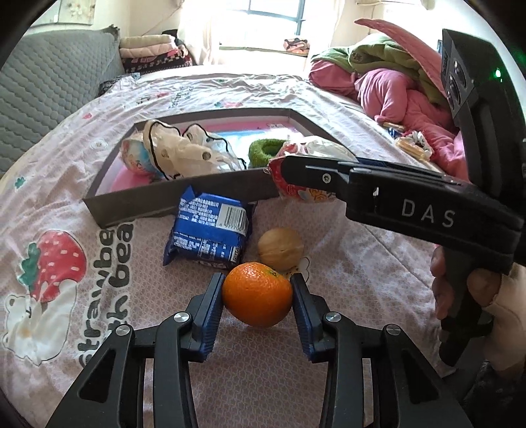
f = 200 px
If someone wrongly assumed the orange at column 256, row 295 and the blue packet at column 210, row 230 were equally far from the camera, would they underestimate or overestimate how big the blue packet at column 210, row 230 is compared with the orange at column 256, row 295?
underestimate

Sweeping upward from the bottom border of the picture, would the blue packet at column 210, row 230 be reached before the orange at column 256, row 295?
no

In a depth visualization where nearer surfaces are drawn brighter, which would appear darker, the blue packet at column 210, row 230 or the orange at column 256, row 295?
the blue packet

